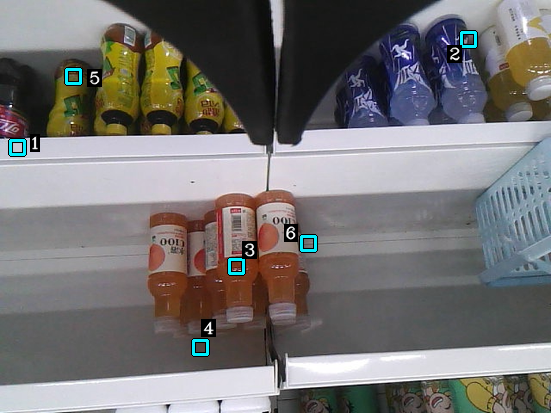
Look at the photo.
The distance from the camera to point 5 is 76 cm.
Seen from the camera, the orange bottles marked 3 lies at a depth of 63 cm.
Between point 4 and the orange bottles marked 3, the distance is 26 cm.
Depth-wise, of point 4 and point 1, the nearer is point 1.
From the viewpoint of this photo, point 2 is 80 cm away.
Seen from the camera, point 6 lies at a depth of 89 cm.
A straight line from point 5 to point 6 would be 54 cm long.
